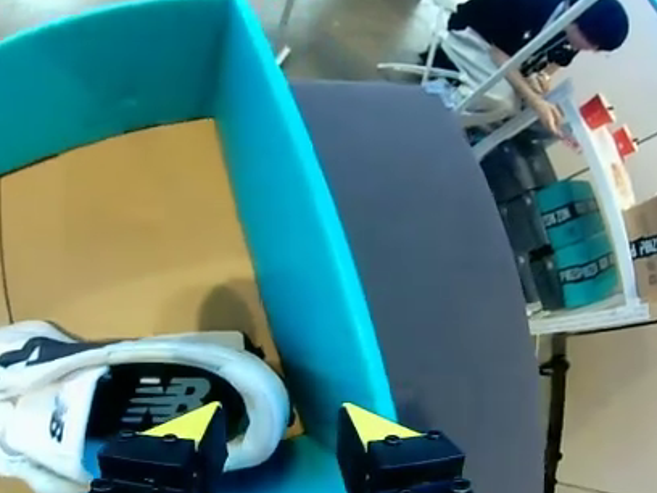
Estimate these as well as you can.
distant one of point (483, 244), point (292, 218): point (483, 244)
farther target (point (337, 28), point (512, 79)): point (337, 28)
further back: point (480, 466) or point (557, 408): point (557, 408)
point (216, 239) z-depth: 25 centimetres
